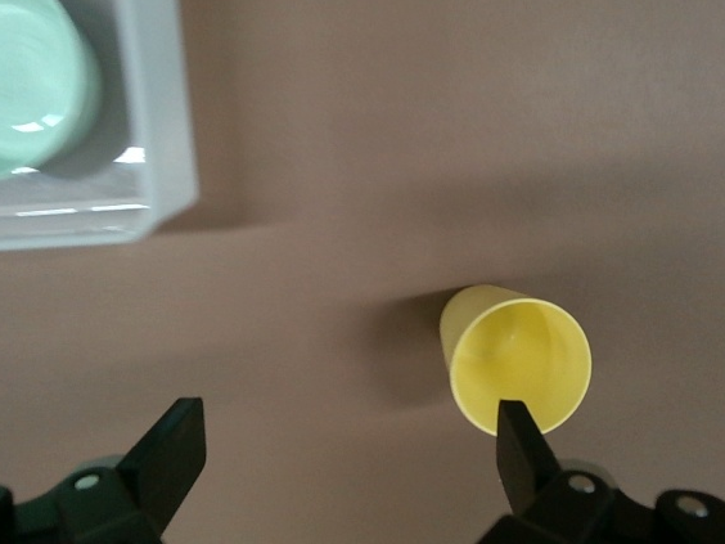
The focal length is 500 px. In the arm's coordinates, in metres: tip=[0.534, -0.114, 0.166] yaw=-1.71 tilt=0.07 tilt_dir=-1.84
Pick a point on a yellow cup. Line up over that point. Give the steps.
Yellow cup: pixel (513, 345)
Spot straight below the gripper: (350, 308)
Offset right in the picture ≈ 0.112 m
Offset up in the picture ≈ -0.028 m
Picture right, in the arm's axes = (cos(yaw), sin(yaw)) = (cos(-1.71), sin(-1.71)) = (-0.139, -0.990)
Picture up, in the arm's axes = (-sin(yaw), cos(yaw)) = (0.990, -0.139)
Move = offset right × picture right + offset up × picture up = 0.112 × (-0.139, -0.990) + (-0.028) × (0.990, -0.139) = (-0.043, -0.107) m
New position = tip + move = (0.534, -0.114) + (-0.043, -0.107) = (0.491, -0.221) m
Distance to move = √((-0.043)² + (-0.107)²) = 0.115 m
Lined up to begin with (within 0.02 m)? 0.115 ≥ 0.02, so no
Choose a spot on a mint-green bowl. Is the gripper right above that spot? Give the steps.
Mint-green bowl: pixel (34, 75)
Spot straight below the gripper: (350, 308)
Offset right in the picture ≈ -0.191 m
Offset up in the picture ≈ 0.153 m
Picture right, in the arm's axes = (cos(yaw), sin(yaw)) = (cos(-1.71), sin(-1.71)) = (-0.139, -0.990)
Picture up, in the arm's axes = (-sin(yaw), cos(yaw)) = (0.990, -0.139)
Move = offset right × picture right + offset up × picture up = -0.191 × (-0.139, -0.990) + 0.153 × (0.990, -0.139) = (0.178, 0.168) m
New position = tip + move = (0.534, -0.114) + (0.178, 0.168) = (0.712, 0.054) m
Distance to move = √(0.178² + 0.168²) = 0.245 m
Lined up (within 0.02 m)? 0.245 ≥ 0.02, so no
